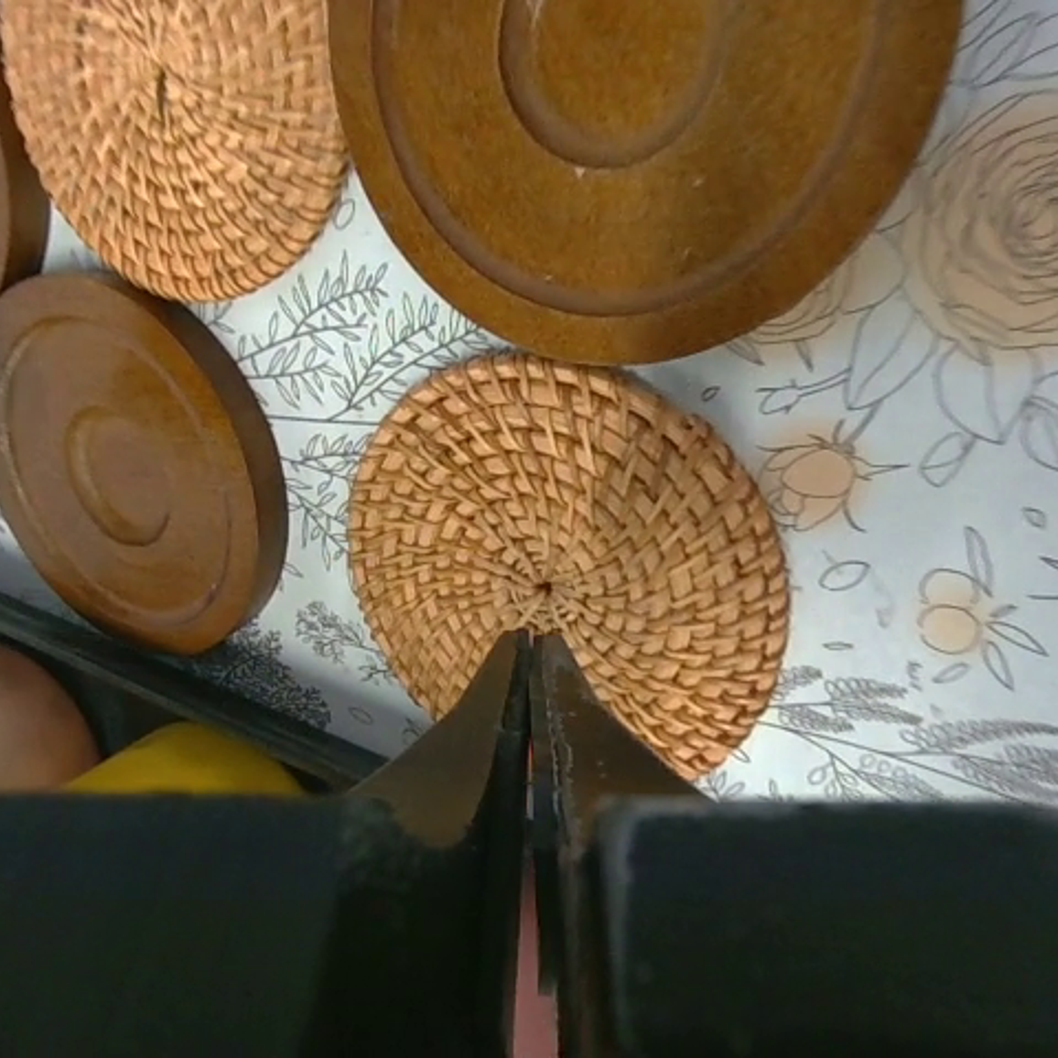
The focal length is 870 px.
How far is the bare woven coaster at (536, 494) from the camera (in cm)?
20.0
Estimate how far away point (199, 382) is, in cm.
20.9
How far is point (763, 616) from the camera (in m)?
0.17
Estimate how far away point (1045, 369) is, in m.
0.14
